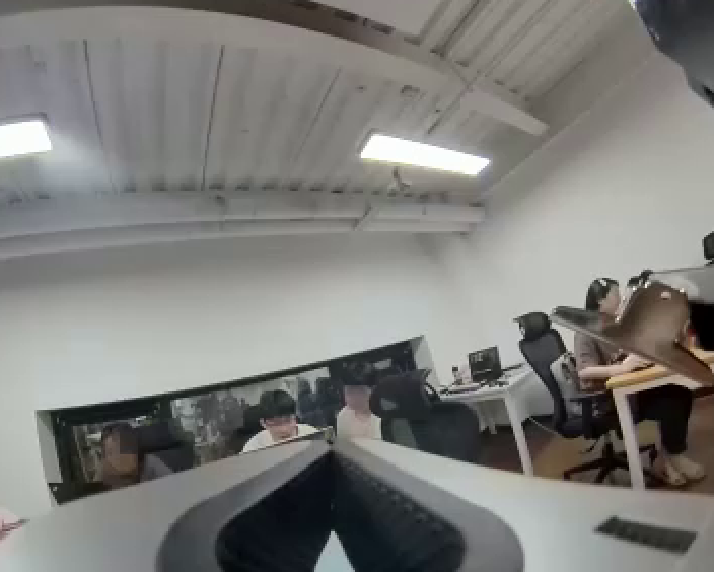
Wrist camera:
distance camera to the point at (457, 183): 313.1 cm.
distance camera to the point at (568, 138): 235.3 cm.
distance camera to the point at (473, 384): 230.2 cm.
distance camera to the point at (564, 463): 176.0 cm.
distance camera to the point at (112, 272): 180.3 cm.
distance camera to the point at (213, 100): 147.8 cm.
